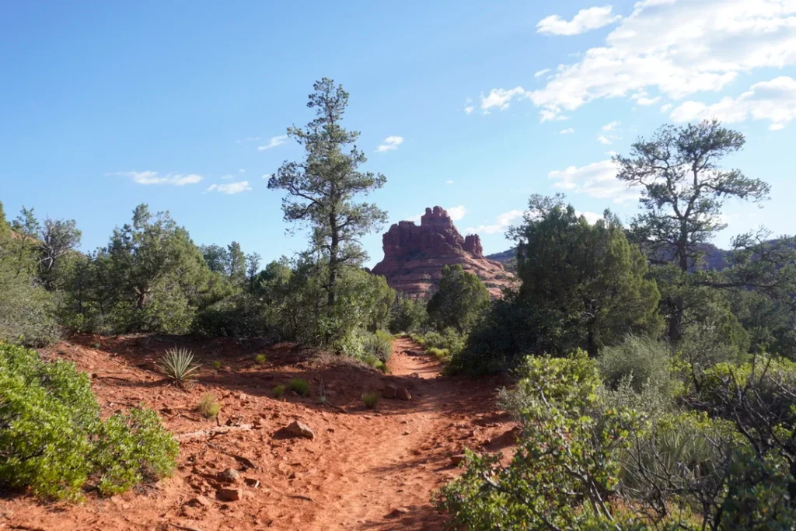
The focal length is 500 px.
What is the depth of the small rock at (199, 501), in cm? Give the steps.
Edges: (187, 500), (210, 504)
True size ≈ 24.6 cm
Size in the image = √((210 - 187)² + (504 - 500)²) = 23 px
Distance = focal length × true size / size in the image = 500 × 24.6 / 23 = 534.8 cm
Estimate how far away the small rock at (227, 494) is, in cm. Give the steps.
Edges: (216, 494), (242, 494)
True size ≈ 29.9 cm
Size in the image = 242 - 216 = 26 px
Distance = focal length × true size / size in the image = 500 × 29.9 / 26 = 575.0 cm
